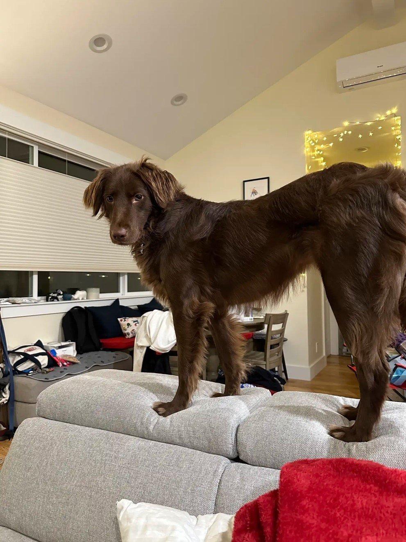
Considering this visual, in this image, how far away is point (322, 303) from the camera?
573cm

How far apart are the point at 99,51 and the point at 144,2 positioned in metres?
0.63

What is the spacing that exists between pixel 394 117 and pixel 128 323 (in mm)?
4070

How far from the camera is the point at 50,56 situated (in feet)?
11.4

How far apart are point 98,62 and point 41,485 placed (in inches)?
152

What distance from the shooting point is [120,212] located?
1.15 metres

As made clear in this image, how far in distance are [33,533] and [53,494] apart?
119 millimetres

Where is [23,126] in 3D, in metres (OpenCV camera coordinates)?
(-1.82, -1.46, 3.77)

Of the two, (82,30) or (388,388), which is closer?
(388,388)

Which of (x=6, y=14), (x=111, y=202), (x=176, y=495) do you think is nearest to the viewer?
(x=176, y=495)

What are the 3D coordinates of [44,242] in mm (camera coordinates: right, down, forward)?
(-1717, -310, 4020)

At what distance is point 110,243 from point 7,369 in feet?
7.32

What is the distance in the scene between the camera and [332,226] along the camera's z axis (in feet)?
2.89

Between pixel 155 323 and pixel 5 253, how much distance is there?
160 centimetres

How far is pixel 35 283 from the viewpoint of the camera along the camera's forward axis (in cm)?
405

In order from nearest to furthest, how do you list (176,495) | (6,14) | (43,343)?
1. (176,495)
2. (6,14)
3. (43,343)

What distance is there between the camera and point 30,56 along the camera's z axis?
340 centimetres

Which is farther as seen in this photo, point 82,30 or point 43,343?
point 43,343

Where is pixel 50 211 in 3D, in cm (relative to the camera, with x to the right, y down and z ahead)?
(-168, -66, 410)

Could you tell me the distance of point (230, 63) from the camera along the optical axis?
4.52 m

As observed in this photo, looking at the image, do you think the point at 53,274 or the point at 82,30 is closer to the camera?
the point at 82,30

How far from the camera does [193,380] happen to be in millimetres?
1173

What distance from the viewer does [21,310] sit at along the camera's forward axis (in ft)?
12.3
